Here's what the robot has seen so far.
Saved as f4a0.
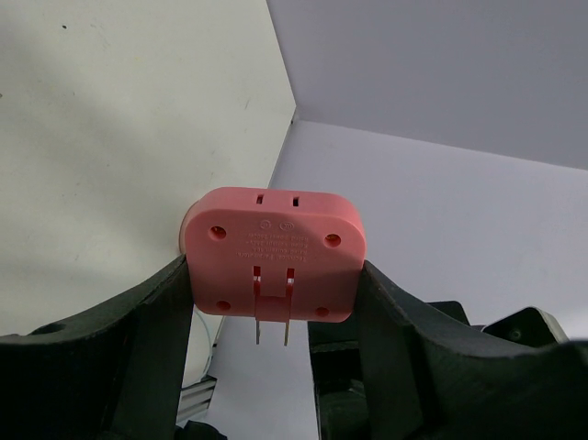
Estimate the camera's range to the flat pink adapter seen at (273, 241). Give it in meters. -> 0.123 meters
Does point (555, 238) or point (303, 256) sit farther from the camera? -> point (555, 238)
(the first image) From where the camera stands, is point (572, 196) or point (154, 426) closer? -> point (154, 426)
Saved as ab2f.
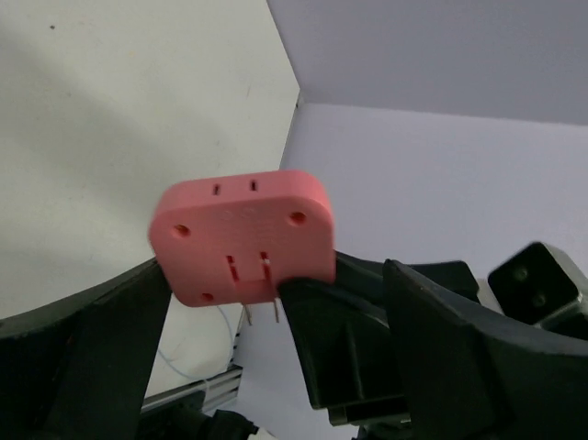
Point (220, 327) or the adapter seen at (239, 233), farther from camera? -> point (220, 327)
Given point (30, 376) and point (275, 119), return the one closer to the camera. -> point (30, 376)
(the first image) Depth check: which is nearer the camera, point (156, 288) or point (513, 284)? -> point (156, 288)
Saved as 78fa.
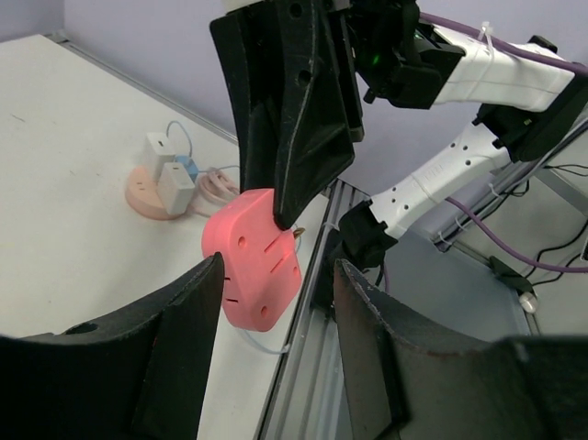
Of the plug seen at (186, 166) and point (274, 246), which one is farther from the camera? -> the plug seen at (186, 166)
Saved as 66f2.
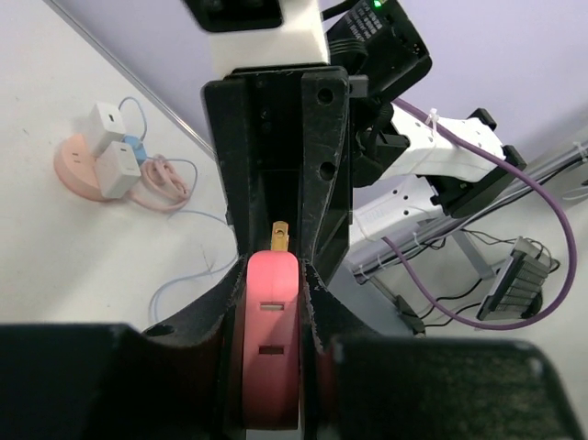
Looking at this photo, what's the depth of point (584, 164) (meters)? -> 0.680 meters
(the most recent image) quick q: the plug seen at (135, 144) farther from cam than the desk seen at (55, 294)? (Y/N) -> Y
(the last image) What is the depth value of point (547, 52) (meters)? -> 0.633 meters
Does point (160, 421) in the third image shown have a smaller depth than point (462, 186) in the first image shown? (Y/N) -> Y
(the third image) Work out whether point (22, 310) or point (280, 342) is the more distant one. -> point (280, 342)
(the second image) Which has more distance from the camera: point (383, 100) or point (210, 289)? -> point (383, 100)
